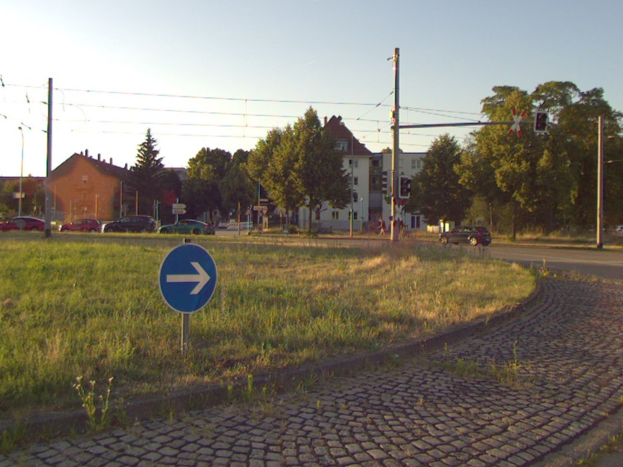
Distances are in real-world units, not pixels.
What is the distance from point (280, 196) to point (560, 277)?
4859 cm

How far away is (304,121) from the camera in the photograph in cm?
5870

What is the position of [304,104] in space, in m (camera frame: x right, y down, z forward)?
(-0.74, -12.50, 59.23)

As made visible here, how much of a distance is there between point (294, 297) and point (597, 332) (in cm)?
372

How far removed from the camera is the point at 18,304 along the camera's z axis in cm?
667

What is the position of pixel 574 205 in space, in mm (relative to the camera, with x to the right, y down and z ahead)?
(25471, -2751, 60441)

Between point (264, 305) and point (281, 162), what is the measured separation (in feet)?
166

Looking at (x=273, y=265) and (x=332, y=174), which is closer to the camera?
(x=273, y=265)

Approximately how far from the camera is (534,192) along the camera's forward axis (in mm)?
46272

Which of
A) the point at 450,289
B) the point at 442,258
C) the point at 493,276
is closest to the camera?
the point at 450,289

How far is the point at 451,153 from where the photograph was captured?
60.7 m

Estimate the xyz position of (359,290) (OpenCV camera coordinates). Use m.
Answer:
(0.75, 0.87, 9.61)

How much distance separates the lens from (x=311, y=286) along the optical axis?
9.72 metres

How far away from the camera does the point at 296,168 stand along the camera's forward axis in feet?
184

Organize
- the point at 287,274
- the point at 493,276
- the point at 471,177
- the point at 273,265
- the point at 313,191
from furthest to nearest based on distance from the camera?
the point at 313,191
the point at 471,177
the point at 273,265
the point at 493,276
the point at 287,274

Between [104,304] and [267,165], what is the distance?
5223 centimetres

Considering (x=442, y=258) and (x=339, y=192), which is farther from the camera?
(x=339, y=192)

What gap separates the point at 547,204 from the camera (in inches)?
2240

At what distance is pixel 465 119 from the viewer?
2793cm

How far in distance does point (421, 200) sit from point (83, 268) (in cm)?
5334

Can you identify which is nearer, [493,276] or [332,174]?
[493,276]

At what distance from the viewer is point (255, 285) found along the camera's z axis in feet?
29.5

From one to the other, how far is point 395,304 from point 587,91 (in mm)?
52016
